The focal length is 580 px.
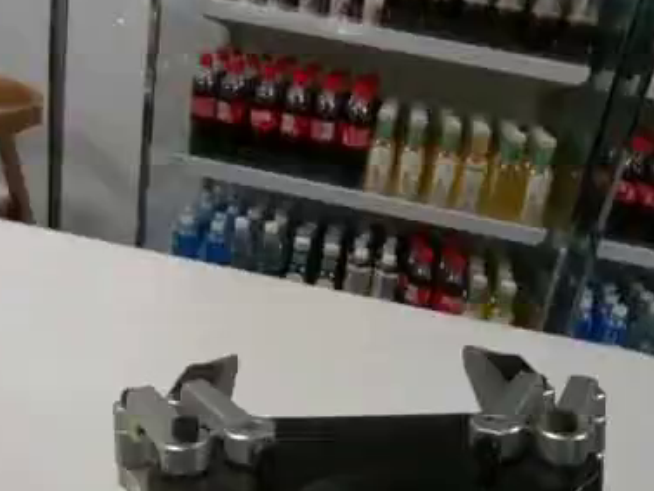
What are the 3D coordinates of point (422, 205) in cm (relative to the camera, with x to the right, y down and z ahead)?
(21.7, -9.1, 130.3)

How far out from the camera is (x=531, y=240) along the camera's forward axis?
4.297 ft

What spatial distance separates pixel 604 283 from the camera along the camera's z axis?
4.776 feet

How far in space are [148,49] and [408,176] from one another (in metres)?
0.624

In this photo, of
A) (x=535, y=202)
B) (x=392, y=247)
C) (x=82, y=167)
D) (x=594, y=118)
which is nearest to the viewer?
(x=594, y=118)

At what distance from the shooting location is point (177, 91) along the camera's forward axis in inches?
75.84

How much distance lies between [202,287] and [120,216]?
64.58 inches

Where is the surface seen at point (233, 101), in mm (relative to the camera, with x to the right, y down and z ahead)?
(-216, -332, 1333)

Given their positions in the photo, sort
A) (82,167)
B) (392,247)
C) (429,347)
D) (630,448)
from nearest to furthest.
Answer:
(630,448) < (429,347) < (392,247) < (82,167)

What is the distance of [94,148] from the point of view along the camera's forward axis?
2035 millimetres

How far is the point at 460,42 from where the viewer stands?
123.5 cm

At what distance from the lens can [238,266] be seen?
1.434m

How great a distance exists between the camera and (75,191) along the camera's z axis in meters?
2.104

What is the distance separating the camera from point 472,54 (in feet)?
4.014

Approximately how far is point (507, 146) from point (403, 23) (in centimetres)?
35.8

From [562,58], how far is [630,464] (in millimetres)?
1022

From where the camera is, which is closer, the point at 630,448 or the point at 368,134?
the point at 630,448

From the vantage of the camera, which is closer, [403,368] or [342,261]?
[403,368]

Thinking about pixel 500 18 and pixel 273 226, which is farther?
pixel 273 226

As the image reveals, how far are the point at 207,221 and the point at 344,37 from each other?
1.903ft

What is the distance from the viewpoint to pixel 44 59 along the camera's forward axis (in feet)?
6.446

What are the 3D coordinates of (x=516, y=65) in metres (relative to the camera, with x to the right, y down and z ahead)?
(0.404, -0.385, 1.212)

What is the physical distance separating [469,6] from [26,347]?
1.108 meters
